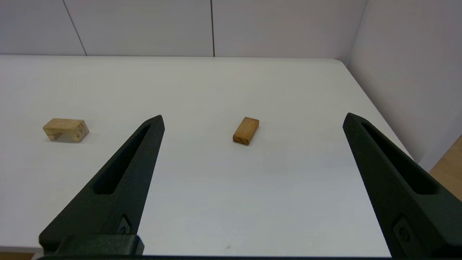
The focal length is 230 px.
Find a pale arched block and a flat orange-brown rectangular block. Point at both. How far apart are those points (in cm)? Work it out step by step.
Pale arched block: at (66, 129), depth ≈ 37.0 cm
Flat orange-brown rectangular block: at (245, 130), depth ≈ 37.7 cm
Gap across the image ≈ 28.7 cm
Depth gap = 37.7 − 37.0 = 0.7 cm
Total distance = √(gap across the image² + depth gap²) = √(28.7² + 0.7²) = 28.7 cm
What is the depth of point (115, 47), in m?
0.637
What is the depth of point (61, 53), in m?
0.661
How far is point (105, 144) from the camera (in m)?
0.377
